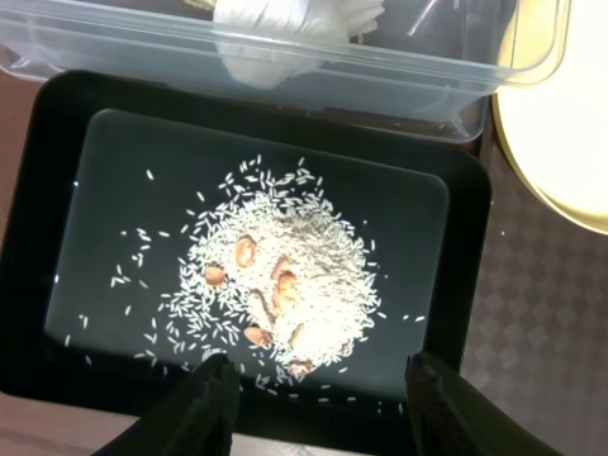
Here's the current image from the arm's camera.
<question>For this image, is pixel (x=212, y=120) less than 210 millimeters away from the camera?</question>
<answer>no</answer>
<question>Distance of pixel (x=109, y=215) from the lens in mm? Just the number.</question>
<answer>272</answer>
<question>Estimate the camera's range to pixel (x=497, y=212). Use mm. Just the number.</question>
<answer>279</answer>
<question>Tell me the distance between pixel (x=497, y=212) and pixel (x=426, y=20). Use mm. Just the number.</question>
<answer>141</answer>
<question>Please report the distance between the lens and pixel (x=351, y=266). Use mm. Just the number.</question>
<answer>274</answer>
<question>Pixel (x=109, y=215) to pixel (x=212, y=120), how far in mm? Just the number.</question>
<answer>91</answer>
